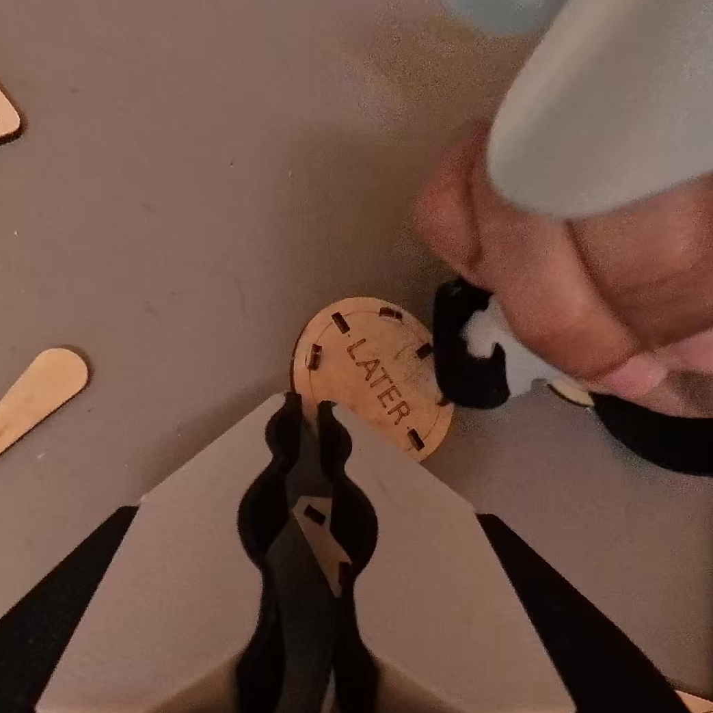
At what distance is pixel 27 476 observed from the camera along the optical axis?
0.12 m

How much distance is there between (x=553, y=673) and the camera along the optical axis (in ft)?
0.21

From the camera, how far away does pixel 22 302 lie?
0.427 ft

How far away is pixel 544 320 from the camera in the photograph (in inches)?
3.89

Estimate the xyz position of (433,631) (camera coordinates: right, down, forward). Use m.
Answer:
(0.010, 0.038, 0.069)

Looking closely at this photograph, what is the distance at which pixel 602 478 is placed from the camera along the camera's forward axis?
0.640ft

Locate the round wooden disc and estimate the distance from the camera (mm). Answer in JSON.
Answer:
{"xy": [367, 368], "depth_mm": 166}

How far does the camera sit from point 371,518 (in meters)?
0.09

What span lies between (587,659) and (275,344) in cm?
11.2

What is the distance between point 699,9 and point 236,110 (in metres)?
0.15

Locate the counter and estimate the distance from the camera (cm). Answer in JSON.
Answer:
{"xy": [160, 163], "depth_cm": 16.0}

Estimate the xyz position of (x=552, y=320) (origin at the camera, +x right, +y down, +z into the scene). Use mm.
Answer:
(32, -4, 98)

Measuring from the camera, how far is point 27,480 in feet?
0.38

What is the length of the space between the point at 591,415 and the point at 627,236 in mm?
134

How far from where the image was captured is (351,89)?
20.1 centimetres
